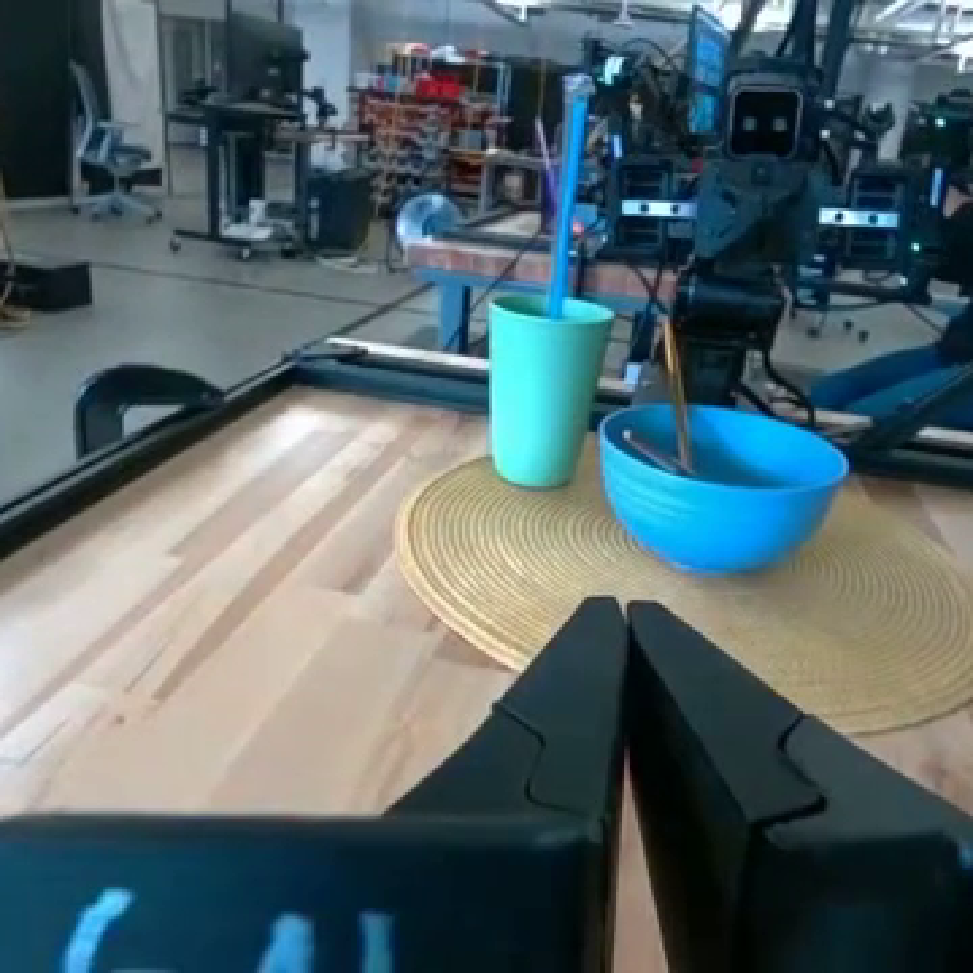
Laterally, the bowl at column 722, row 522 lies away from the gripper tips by 8 centimeters to the right.
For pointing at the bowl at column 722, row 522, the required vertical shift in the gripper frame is down.
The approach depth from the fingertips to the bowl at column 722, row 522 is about 34 centimeters.
